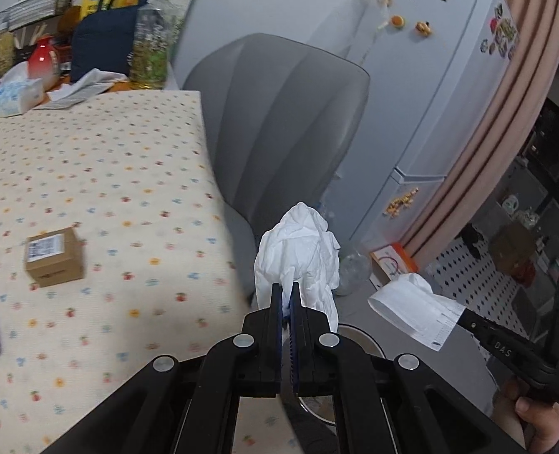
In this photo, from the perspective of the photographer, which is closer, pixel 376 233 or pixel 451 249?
pixel 376 233

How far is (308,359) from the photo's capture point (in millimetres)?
73

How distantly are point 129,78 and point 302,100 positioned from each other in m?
0.393

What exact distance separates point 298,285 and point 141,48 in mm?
542

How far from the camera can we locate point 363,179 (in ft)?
3.391

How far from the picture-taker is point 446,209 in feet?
3.633

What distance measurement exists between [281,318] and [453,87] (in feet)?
2.964

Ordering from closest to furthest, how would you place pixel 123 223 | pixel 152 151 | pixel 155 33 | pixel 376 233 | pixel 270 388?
pixel 270 388 < pixel 123 223 < pixel 152 151 < pixel 155 33 < pixel 376 233

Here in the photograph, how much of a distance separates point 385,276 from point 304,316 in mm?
1224

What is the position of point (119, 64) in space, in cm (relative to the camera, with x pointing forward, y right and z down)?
(41.4, -36.8, -37.2)

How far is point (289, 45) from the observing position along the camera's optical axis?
0.534 m

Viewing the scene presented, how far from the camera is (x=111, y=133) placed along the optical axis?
0.293m

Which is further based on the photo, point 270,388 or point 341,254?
point 341,254

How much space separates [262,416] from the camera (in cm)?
13.3

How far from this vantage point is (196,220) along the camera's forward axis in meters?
0.234

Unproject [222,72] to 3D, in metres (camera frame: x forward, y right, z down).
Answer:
(0.566, -0.147, -0.399)

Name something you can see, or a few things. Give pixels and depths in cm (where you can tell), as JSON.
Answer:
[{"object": "crumpled white tissue", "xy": [300, 251], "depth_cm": 13.5}, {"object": "white fridge", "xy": [437, 84], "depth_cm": 64.5}, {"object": "desk", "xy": [116, 176], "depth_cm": 24.1}, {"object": "tissue box", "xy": [14, 97]}, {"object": "flatter folded tissue", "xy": [412, 307], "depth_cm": 23.2}, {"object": "dark bag", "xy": [104, 49], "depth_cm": 36.7}]

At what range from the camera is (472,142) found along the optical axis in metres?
0.915
